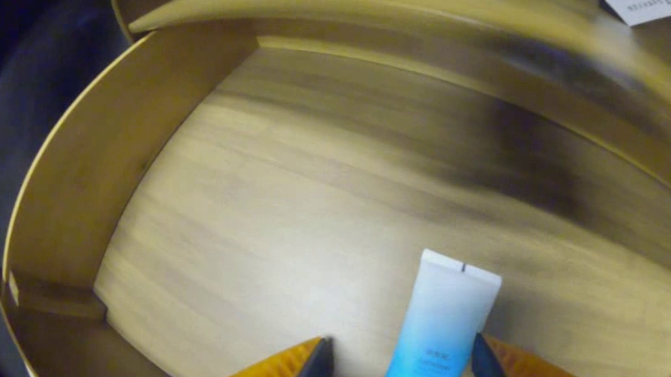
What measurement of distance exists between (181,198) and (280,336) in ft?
0.44

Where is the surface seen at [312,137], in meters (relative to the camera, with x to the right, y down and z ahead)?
(-0.017, -0.042, 0.212)

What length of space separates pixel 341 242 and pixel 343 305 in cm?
4.2

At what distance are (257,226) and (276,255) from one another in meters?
0.03

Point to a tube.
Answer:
(430, 348)

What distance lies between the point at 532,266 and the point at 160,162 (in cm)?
29.3

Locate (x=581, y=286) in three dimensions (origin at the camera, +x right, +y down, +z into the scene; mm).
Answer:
(146, 64, 125)

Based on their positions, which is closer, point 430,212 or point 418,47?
point 430,212

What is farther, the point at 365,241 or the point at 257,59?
the point at 257,59

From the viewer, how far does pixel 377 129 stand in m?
0.20

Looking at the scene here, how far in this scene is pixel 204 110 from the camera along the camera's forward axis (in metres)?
0.24

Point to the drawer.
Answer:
[88,166]

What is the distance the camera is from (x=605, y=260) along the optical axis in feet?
0.41

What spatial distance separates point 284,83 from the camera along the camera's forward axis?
0.24 metres

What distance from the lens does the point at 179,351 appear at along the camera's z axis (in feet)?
0.53

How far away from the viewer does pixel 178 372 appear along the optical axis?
0.510 feet

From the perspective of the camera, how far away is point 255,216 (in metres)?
0.19

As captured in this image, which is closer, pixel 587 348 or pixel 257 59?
pixel 587 348

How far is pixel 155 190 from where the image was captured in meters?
0.22
